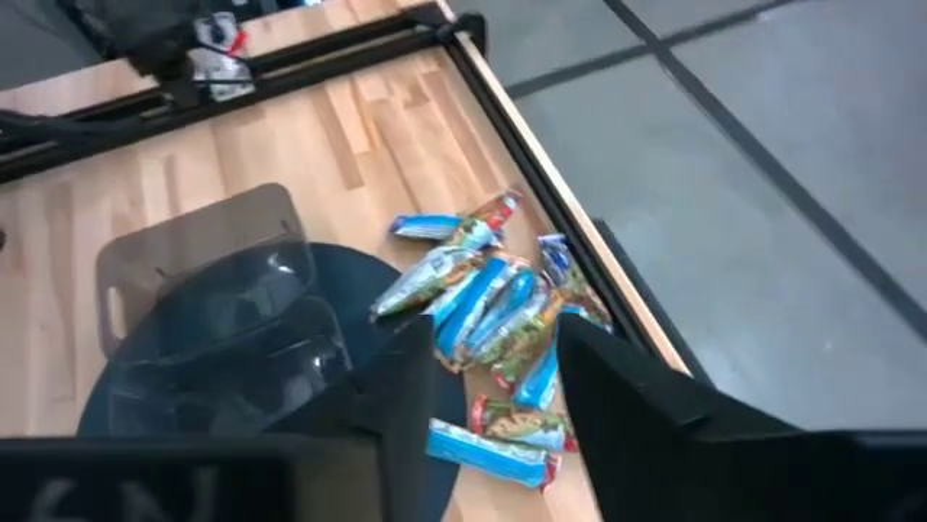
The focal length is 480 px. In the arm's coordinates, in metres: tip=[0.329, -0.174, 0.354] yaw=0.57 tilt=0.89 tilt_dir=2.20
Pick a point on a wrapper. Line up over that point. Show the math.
Wrapper: pixel (523, 464)
Spot straight below the gripper: (506, 482)
Error right in the picture: about 0.016 m
Error up in the picture: about 0.012 m
Picture right, in the arm's axes = (cos(yaw), sin(yaw)) = (cos(0.57), sin(0.57)) = (0.842, 0.540)
Picture up, in the arm's axes = (-sin(yaw), cos(yaw)) = (-0.540, 0.842)
Move = error right * picture right + error up * picture up = 0.016 * (0.842, 0.540) + 0.012 * (-0.540, 0.842) = (0.007, 0.019) m
Target = tip + move = (0.329, -0.174) + (0.007, 0.019) = (0.336, -0.155) m
Distance to move = sqrt(0.007^2 + 0.019^2) = 0.02025 m
Lined up before the move (within 0.02 m)? 0.02025 >= 0.02, so no
